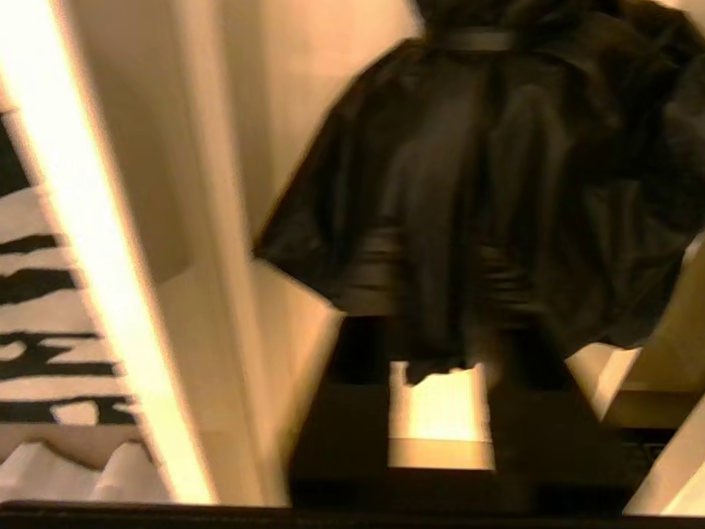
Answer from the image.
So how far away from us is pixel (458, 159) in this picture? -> approx. 6.9 in
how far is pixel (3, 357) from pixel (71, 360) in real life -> approx. 3.9 in
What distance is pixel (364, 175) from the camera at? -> approx. 8.0 in
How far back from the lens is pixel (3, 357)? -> approx. 30.0 in
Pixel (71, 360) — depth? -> approx. 30.2 in
